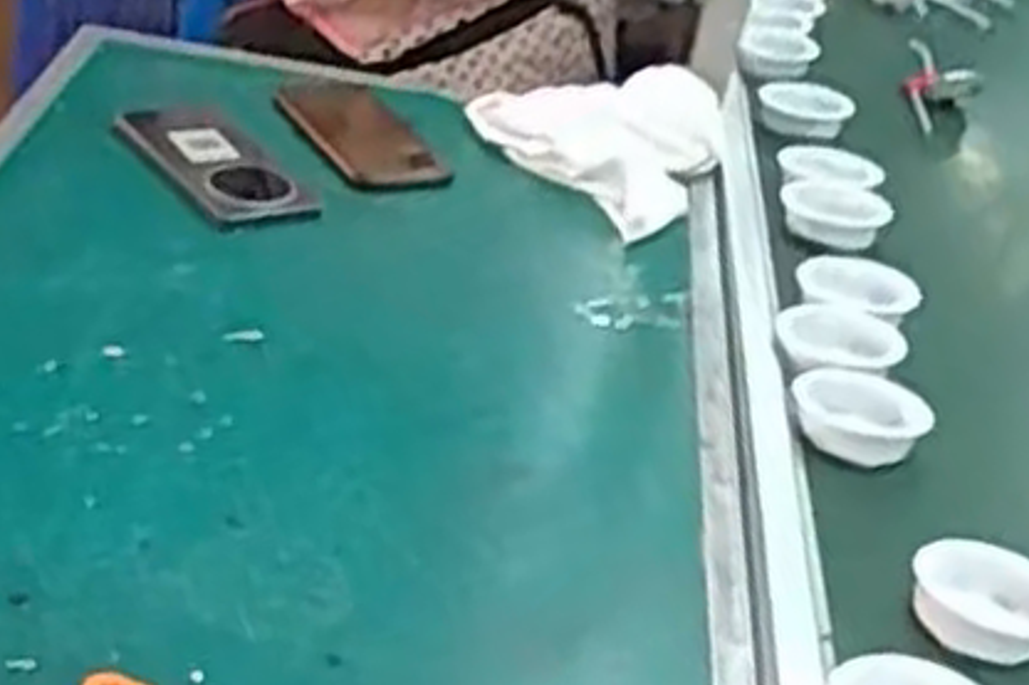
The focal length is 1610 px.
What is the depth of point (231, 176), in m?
1.087
